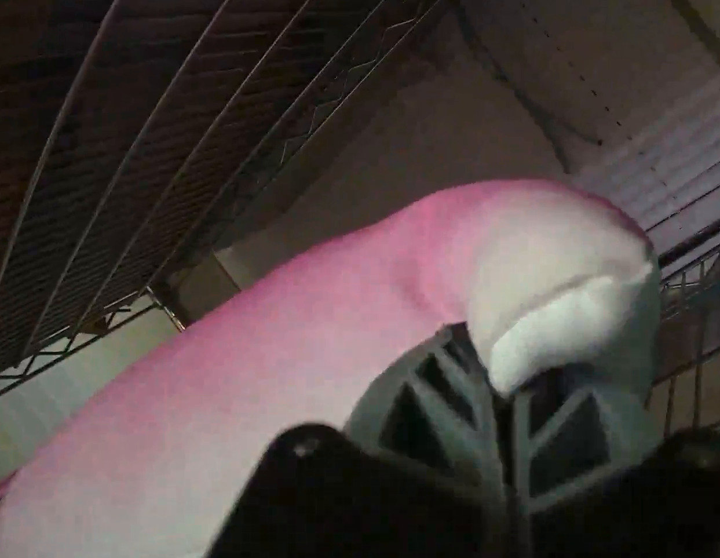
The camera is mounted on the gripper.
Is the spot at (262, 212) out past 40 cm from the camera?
yes
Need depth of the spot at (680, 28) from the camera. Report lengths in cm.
45 cm or so.
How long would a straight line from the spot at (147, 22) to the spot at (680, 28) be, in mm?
Roughly 449 mm in a straight line.
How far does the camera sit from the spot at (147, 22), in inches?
Somewhere near 12 in.
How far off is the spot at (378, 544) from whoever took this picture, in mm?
Depth: 68 mm.
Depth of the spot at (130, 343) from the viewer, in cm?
The camera is 94 cm from the spot at (130, 343).
